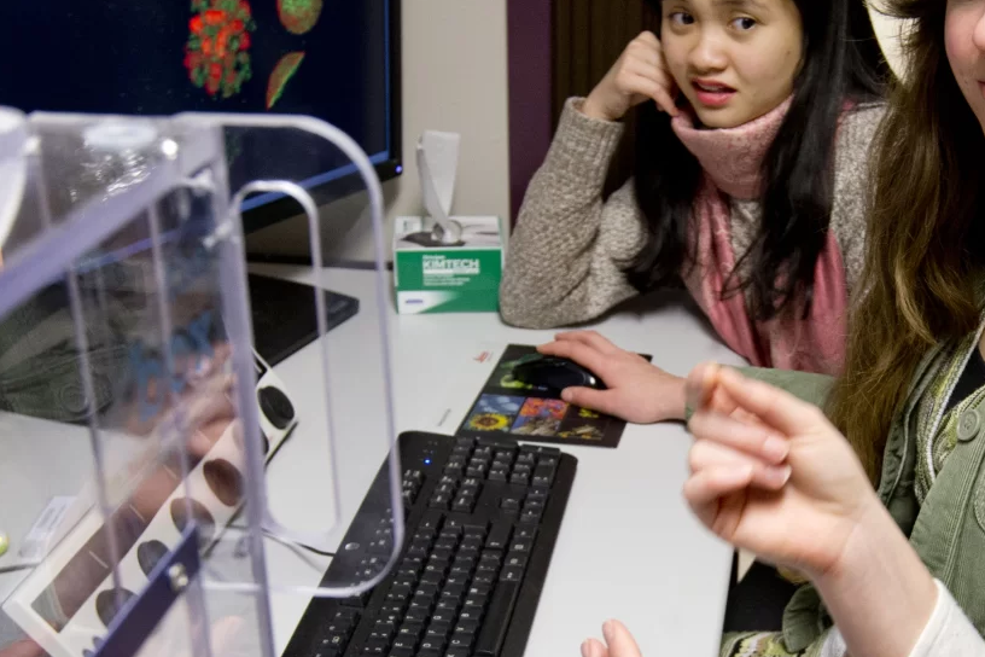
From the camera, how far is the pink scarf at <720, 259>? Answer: 233.2 cm
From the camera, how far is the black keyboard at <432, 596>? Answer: 169.6 cm
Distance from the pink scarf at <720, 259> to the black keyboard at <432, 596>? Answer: 77.7 cm
